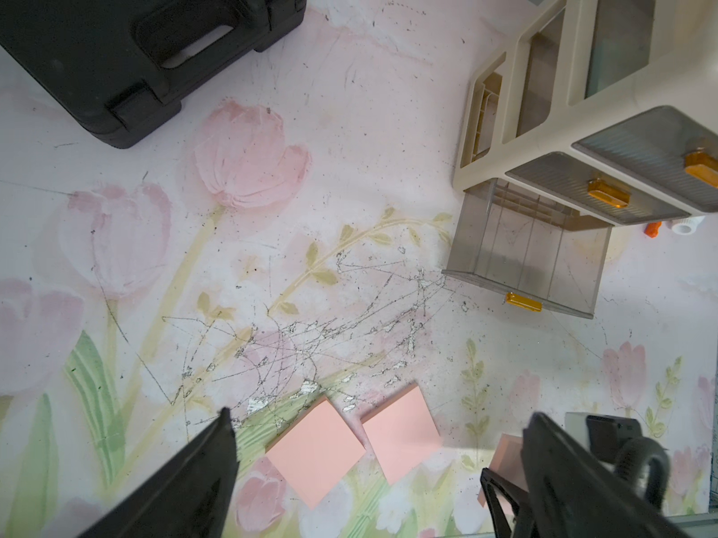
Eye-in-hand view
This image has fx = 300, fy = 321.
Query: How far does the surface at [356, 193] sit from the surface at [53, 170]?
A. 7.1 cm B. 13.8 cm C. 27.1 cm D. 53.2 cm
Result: C.
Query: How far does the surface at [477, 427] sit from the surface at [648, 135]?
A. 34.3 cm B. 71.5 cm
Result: A.
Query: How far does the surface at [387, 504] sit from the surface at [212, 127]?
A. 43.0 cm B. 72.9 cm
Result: A.
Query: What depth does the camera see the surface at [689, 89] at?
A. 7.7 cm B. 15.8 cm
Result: B.
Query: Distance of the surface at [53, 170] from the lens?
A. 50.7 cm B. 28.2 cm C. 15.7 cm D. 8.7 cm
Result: B.
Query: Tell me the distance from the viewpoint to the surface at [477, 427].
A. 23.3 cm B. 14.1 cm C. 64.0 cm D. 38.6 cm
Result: D.
